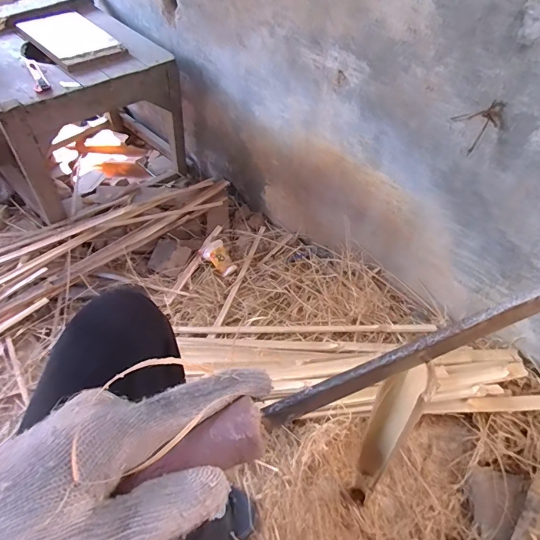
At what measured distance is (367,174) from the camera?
2.756 ft

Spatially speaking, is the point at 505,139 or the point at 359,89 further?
the point at 359,89

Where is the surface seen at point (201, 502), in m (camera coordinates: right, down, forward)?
(-0.031, 0.105, 0.192)

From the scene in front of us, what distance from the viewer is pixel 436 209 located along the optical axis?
770 mm

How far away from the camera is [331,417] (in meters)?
0.79

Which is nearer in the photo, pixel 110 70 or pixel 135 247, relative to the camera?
pixel 110 70

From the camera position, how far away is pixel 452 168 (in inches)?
26.85

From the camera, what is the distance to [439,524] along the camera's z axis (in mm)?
731

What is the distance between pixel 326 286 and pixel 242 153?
0.48m

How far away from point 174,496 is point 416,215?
0.76m

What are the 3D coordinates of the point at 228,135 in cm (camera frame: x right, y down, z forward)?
(-12.2, -40.4, 114.0)

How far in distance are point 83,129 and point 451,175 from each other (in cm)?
129.1

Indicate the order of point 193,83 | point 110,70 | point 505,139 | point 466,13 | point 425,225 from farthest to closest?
1. point 193,83
2. point 110,70
3. point 425,225
4. point 505,139
5. point 466,13

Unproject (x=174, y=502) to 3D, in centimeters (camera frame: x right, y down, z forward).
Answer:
(-4.3, 10.3, 19.0)

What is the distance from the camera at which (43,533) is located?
0.18 meters

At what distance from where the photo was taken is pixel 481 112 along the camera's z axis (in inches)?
23.43

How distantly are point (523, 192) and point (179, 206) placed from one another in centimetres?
90.7

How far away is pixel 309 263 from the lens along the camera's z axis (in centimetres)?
108.9

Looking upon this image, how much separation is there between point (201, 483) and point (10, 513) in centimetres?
7.8

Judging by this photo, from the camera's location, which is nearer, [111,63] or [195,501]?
[195,501]

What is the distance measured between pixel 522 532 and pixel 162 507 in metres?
0.71

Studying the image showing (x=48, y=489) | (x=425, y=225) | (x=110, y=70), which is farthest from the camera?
(x=110, y=70)

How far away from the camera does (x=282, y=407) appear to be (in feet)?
0.68
